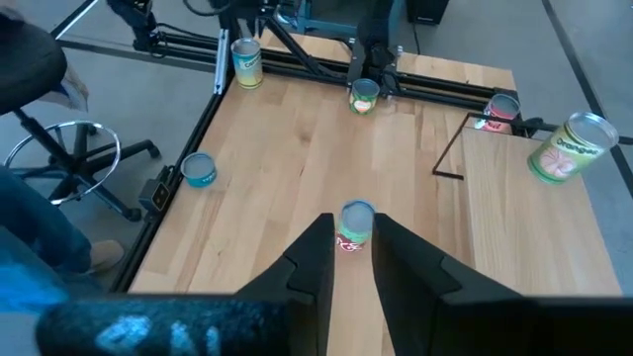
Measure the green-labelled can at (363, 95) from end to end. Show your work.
Real size ≈ 8.3 cm
Opposite edges: (359, 112), (367, 79)
Size in the image = √((367 - 359)² + (112 - 79)²) = 34 px
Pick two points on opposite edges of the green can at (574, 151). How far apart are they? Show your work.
Real size ≈ 6.9 cm
Opposite edges: (558, 129), (586, 166)
Size in the image = √((586 - 558)² + (166 - 129)²) = 46 px
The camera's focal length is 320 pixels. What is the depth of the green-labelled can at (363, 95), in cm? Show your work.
Depth = focal length × real size / size in the image = 320 × 8.3 / 34 = 78.1 cm
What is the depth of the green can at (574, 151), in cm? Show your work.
Depth = focal length × real size / size in the image = 320 × 6.9 / 46 = 48.0 cm
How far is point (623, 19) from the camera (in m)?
2.733
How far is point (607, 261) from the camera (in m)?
0.444
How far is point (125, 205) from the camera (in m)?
1.451
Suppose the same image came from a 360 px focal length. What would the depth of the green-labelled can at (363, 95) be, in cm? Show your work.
Depth = focal length × real size / size in the image = 360 × 8.3 / 34 = 87.9 cm
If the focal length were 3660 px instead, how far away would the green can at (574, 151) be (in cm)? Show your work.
Depth = focal length × real size / size in the image = 3660 × 6.9 / 46 = 549.0 cm
